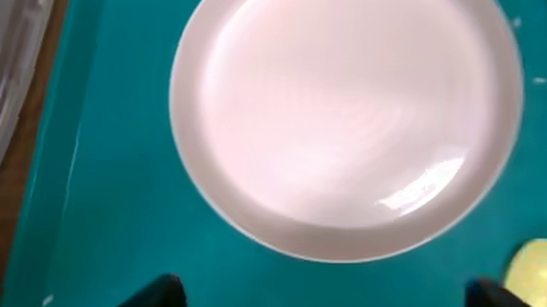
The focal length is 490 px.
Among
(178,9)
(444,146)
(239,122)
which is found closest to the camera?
(444,146)

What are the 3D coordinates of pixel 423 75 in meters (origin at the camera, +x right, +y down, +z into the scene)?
(0.084, -0.044, 0.268)

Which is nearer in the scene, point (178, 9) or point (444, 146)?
point (444, 146)

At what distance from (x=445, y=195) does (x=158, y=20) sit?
0.200 metres

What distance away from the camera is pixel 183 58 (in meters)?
0.280

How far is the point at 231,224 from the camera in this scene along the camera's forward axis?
0.259 m

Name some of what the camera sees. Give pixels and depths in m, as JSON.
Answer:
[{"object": "teal tray", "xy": [116, 199], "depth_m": 0.294}, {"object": "pale pink plate", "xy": [347, 90], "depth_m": 0.275}]

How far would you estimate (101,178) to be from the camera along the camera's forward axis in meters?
0.298

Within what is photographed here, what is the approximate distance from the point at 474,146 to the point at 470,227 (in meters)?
0.042

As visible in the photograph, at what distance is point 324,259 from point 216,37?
0.457 feet

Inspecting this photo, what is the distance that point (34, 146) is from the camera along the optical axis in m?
0.313

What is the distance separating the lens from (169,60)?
0.304 metres

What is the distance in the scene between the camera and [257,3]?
0.288 metres

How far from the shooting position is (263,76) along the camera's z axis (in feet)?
0.935

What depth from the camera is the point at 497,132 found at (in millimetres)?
248

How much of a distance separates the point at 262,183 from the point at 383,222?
6.9cm

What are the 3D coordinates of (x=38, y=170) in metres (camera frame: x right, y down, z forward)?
(-0.131, 0.009, 0.294)

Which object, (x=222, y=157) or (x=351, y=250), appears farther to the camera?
(x=222, y=157)
